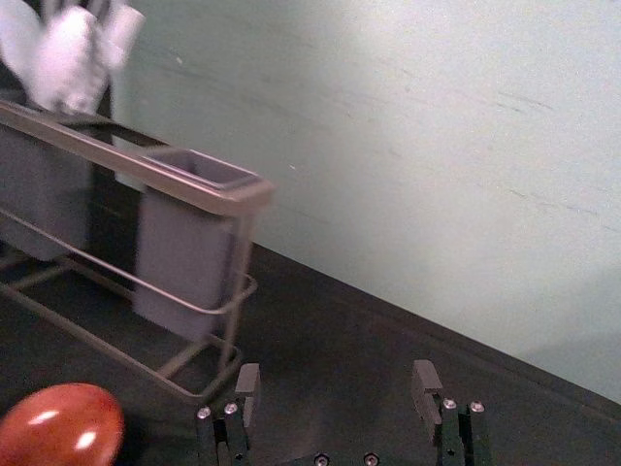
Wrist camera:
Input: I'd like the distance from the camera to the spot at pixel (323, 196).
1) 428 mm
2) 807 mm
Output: 2) 807 mm
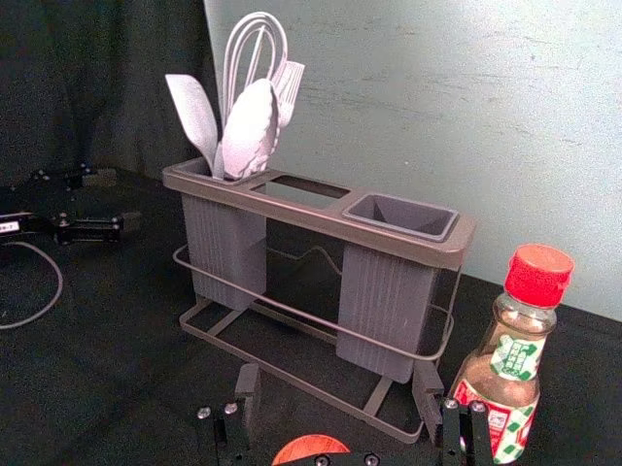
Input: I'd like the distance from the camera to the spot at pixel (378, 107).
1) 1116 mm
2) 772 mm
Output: 2) 772 mm
